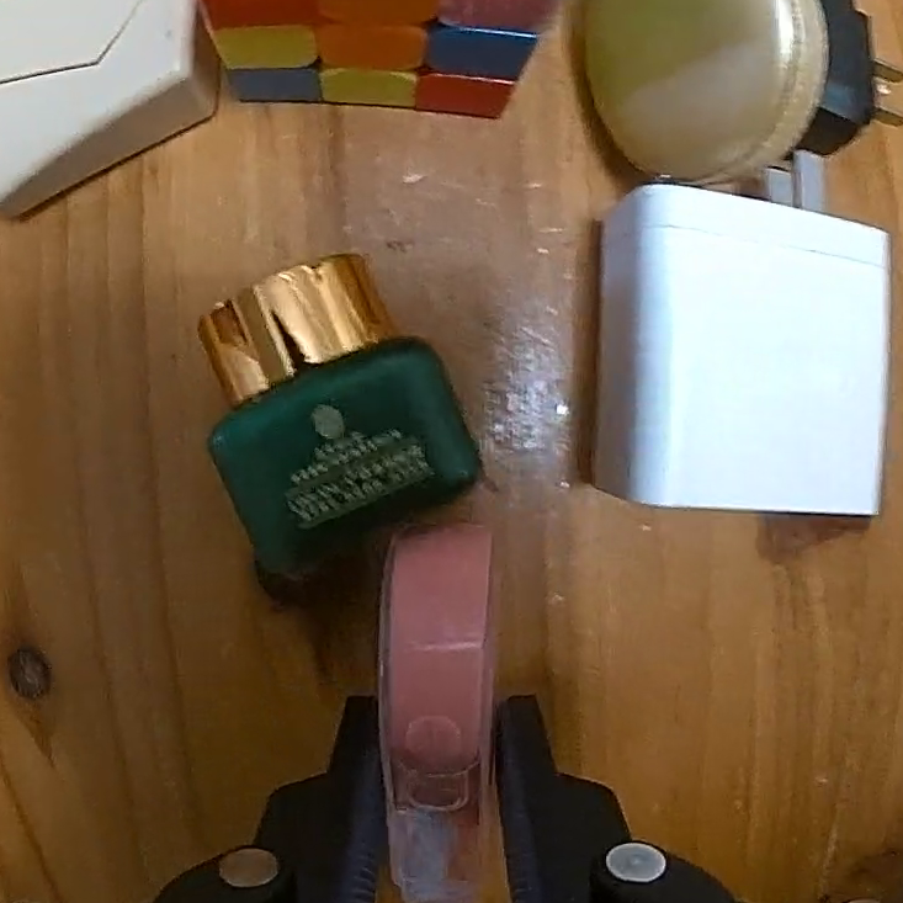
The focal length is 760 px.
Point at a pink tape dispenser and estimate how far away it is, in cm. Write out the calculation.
Position in the image: (439, 676)
Opposite edges: (380, 724), (492, 724)
Size in pixels = 492 - 380 = 112 px
Real size ~ 1.6 cm
Distance = focal length * real size / size in pixels = 760 * 1.6 / 112 = 10.9 cm
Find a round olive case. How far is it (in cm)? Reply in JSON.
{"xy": [702, 41], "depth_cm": 10.1}
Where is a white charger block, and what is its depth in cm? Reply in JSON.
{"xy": [737, 361], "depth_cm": 11.9}
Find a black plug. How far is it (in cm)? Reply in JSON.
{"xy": [845, 24], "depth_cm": 11.4}
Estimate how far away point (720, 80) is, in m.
0.10
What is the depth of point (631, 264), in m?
0.12
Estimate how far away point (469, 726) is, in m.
0.10
